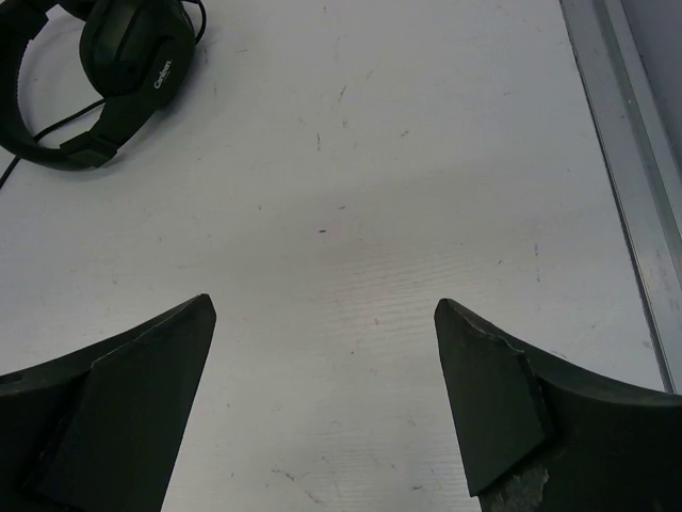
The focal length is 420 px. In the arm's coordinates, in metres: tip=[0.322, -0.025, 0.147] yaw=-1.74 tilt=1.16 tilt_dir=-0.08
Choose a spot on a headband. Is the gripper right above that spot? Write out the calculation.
Headband: at (70, 155)
Going straight down, the gripper lands at: (369, 338)
Gap right in the picture: about -0.220 m
Gap up in the picture: about 0.134 m
Picture right, in the arm's axes = (cos(yaw), sin(yaw)) = (cos(-1.74), sin(-1.74)) = (-0.168, -0.986)
Picture up, in the arm's axes = (-sin(yaw), cos(yaw)) = (0.986, -0.168)
Move = gap right * picture right + gap up * picture up = -0.220 * (-0.168, -0.986) + 0.134 * (0.986, -0.168) = (0.169, 0.194) m
Target = tip + move = (0.322, -0.025) + (0.169, 0.194) = (0.491, 0.169) m
Length of the move = sqrt(0.169^2 + 0.194^2) = 0.257 m
Lined up (within 0.02 m)? 0.257 >= 0.02, so no
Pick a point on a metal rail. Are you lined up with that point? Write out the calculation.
Metal rail: at (629, 181)
Going straight down, the gripper lands at: (369, 338)
Gap right in the picture: about 0.171 m
Gap up in the picture: about 0.099 m
Picture right, in the arm's axes = (cos(yaw), sin(yaw)) = (cos(-1.74), sin(-1.74)) = (-0.168, -0.986)
Picture up, in the arm's axes = (-sin(yaw), cos(yaw)) = (0.986, -0.168)
Move = gap right * picture right + gap up * picture up = 0.171 * (-0.168, -0.986) + 0.099 * (0.986, -0.168) = (0.069, -0.185) m
Target = tip + move = (0.322, -0.025) + (0.069, -0.185) = (0.391, -0.210) m
Length of the move = sqrt(0.069^2 + (-0.185)^2) = 0.197 m
Lined up (within 0.02 m)? 0.197 >= 0.02, so no
